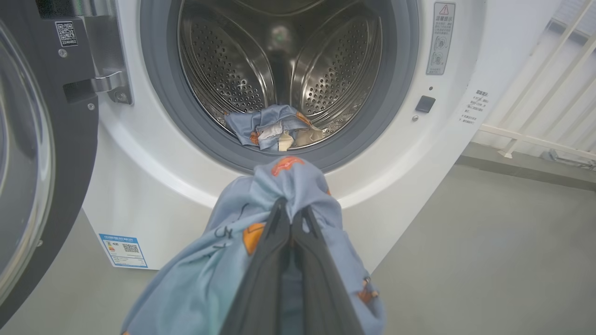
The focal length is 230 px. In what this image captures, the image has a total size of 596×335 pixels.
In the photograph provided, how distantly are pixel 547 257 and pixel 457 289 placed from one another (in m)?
0.493

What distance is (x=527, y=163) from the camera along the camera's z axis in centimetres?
131.0

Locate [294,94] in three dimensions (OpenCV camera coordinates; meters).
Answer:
(-0.011, -0.179, 0.606)

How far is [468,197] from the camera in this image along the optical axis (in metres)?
0.986

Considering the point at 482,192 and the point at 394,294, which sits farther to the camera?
the point at 482,192

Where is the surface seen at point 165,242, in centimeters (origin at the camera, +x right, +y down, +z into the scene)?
(-24.4, 14.8, 41.5)

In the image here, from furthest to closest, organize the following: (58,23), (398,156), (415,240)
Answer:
(415,240)
(398,156)
(58,23)

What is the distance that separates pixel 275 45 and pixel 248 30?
2.76 inches

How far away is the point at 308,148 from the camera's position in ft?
1.300

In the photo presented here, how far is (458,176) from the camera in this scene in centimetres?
112.2

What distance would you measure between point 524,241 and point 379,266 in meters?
0.651

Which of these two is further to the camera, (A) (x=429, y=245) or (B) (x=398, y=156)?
(A) (x=429, y=245)

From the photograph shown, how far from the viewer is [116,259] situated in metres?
0.442

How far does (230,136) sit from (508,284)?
872 millimetres

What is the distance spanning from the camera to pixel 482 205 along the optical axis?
3.130 feet

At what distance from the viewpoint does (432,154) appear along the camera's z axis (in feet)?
1.118

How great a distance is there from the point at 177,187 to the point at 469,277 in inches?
31.08

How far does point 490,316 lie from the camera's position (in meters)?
0.550

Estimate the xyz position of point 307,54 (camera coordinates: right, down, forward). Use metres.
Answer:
(0.023, -0.266, 0.560)

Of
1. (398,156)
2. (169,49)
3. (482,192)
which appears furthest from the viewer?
(482,192)

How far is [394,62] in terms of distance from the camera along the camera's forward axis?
27.6cm

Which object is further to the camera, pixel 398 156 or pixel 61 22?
pixel 398 156

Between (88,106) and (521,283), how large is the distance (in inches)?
42.05
